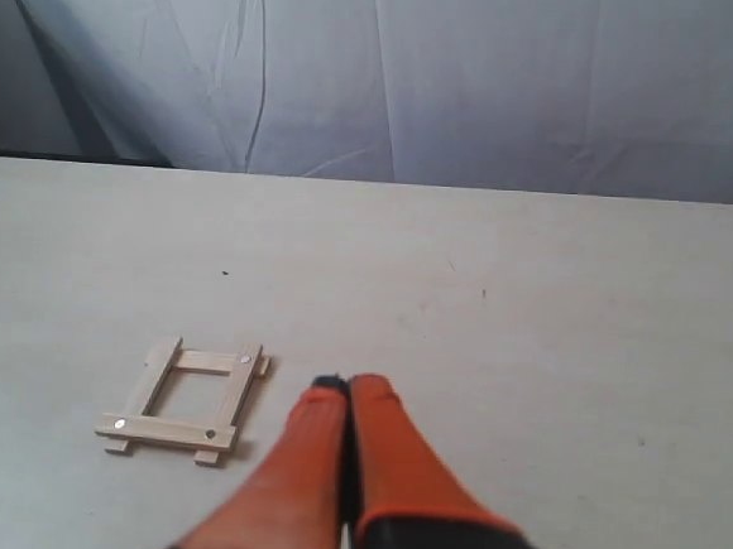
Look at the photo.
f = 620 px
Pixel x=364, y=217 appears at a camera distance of 69.9 centimetres.
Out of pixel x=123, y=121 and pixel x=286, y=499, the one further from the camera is pixel x=123, y=121.
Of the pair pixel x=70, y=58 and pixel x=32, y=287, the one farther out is pixel x=70, y=58.
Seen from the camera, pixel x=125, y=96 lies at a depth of 94.8 centimetres.
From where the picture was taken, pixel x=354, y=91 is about 81.1 centimetres away.
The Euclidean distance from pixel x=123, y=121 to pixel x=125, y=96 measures 5.4 centimetres.
